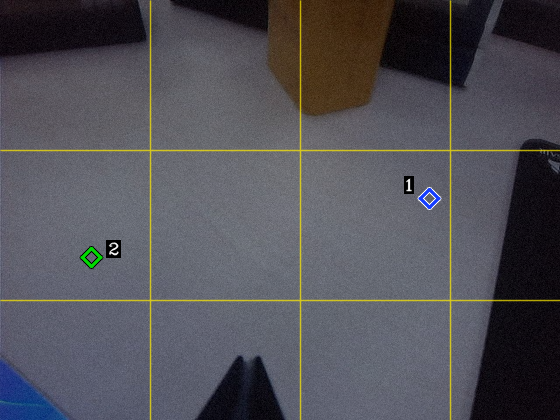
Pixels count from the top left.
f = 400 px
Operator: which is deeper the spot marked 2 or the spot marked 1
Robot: spot marked 1
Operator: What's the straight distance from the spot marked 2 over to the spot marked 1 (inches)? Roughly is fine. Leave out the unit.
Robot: 8
